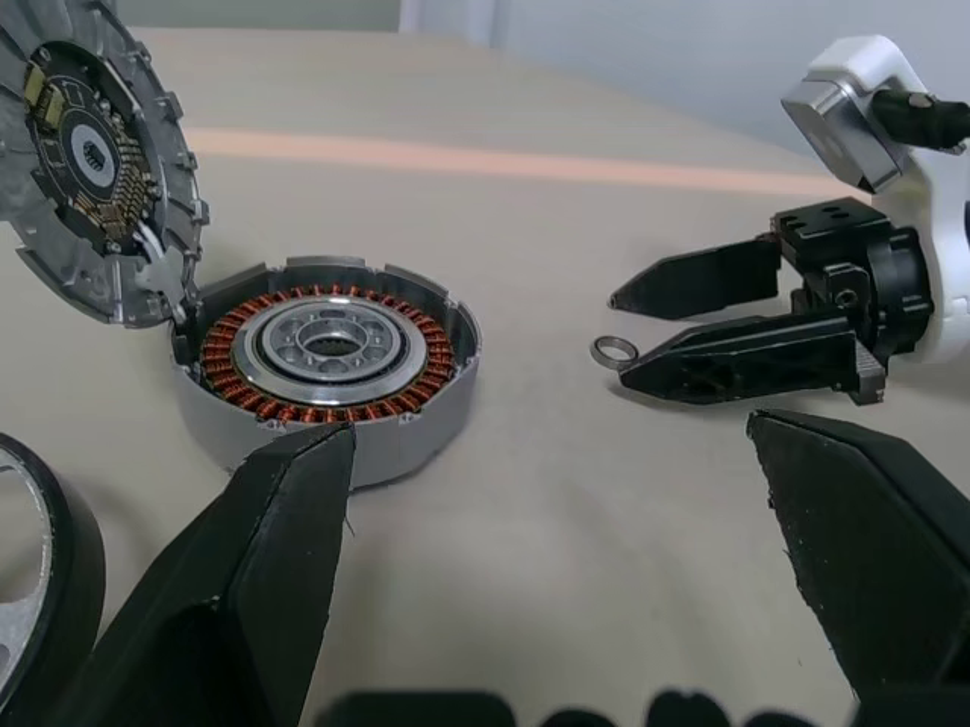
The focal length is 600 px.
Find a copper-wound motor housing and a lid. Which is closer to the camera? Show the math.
Copper-wound motor housing: pixel (311, 341), depth: about 17.0 cm
Lid: pixel (106, 211), depth: about 13.7 cm
Depths: 13.7 < 17.0
Closer to the camera: lid
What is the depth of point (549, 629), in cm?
13.7
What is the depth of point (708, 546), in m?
0.166
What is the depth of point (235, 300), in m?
0.177
